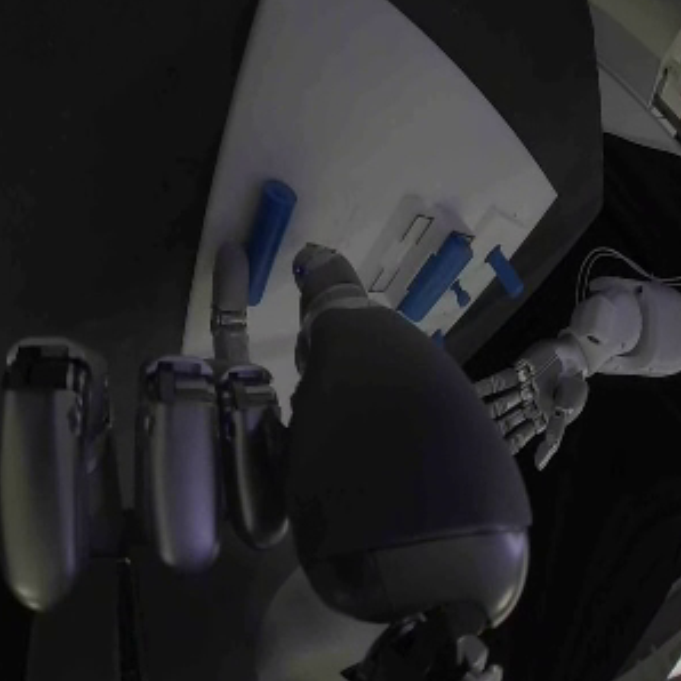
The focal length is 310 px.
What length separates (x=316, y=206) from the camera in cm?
13.6

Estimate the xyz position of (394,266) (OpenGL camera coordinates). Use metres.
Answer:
(0.036, 0.039, -0.202)

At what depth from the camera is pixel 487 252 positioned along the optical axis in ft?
0.977

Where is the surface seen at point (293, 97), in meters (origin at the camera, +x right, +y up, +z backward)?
(-0.014, 0.068, -0.093)

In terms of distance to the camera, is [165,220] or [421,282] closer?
[165,220]

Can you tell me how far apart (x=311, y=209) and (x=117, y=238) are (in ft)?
0.279

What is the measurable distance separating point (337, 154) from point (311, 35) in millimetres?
44

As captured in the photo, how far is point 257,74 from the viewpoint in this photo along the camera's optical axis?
81 mm

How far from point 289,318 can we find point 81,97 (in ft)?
0.484

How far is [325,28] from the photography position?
0.081 meters

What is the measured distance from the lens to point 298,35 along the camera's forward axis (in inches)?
3.07

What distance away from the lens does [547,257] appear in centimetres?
53.0

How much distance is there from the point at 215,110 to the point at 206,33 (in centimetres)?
2.2

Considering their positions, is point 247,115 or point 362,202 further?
point 362,202

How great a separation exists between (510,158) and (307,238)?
0.172 m

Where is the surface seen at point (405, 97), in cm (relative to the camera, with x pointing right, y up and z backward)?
(3.1, 8.3, -11.7)

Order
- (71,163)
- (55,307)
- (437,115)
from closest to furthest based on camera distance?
(71,163), (55,307), (437,115)

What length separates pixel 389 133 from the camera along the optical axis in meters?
0.128

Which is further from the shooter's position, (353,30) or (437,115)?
(437,115)

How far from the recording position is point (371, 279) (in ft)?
0.665

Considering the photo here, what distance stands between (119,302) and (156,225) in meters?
0.040

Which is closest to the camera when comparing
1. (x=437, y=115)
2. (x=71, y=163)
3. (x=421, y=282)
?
(x=71, y=163)

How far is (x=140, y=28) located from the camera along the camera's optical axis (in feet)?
0.179
